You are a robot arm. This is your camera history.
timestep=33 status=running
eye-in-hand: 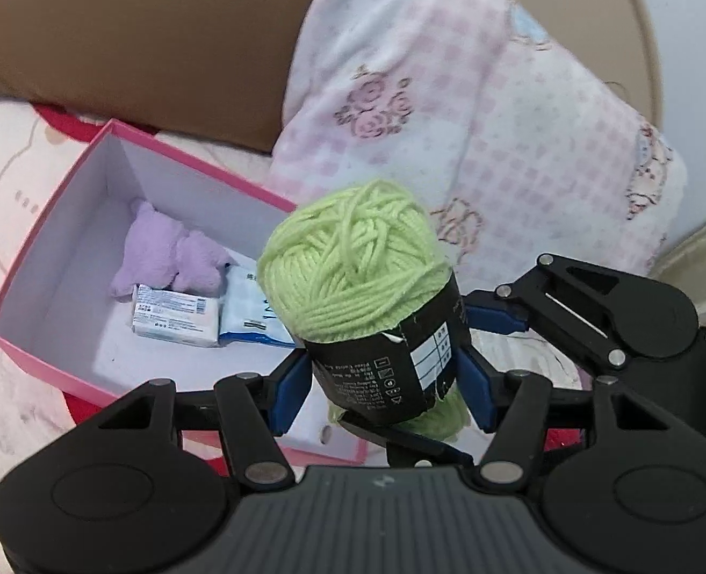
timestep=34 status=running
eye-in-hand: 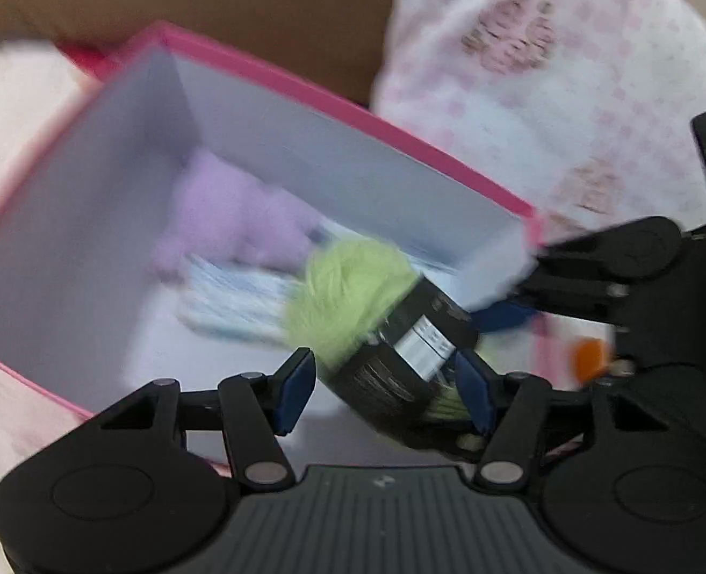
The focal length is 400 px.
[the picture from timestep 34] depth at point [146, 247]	220 mm
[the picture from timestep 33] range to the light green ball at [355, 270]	114 mm
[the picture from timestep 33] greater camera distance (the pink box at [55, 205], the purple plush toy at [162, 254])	The purple plush toy
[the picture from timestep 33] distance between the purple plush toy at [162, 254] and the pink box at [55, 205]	104 mm
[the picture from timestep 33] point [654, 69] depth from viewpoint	362 mm
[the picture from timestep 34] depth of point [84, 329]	180 mm
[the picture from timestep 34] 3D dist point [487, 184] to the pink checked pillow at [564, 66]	122 mm
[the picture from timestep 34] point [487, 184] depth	230 mm
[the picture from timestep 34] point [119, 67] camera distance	154 mm
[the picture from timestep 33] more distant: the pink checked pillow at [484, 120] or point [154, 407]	The pink checked pillow at [484, 120]
